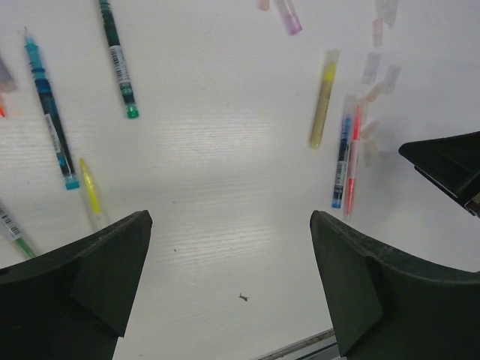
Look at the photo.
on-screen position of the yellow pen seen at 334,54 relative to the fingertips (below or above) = above
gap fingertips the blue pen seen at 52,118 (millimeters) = 170
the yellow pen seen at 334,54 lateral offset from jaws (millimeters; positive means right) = 117
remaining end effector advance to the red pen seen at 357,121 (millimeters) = 211
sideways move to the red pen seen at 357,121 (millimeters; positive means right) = 152
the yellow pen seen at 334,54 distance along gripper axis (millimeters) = 260
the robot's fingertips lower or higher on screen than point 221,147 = lower
